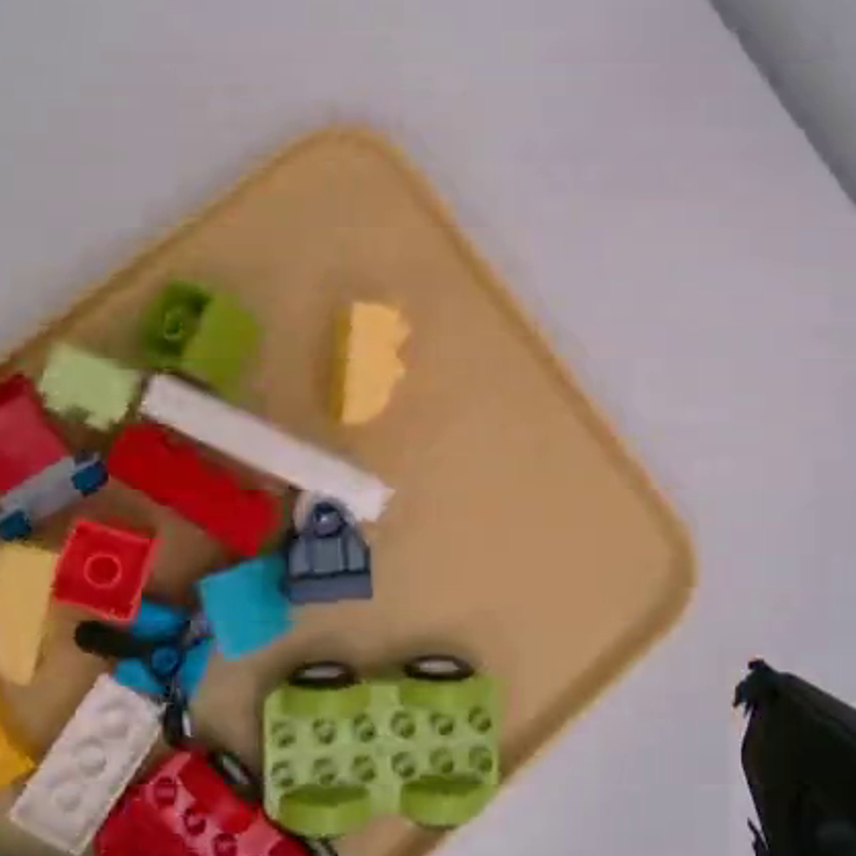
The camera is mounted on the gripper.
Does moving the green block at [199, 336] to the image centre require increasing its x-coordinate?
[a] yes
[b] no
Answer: [a] yes
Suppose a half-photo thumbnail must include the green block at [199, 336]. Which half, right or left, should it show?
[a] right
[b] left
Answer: [b] left
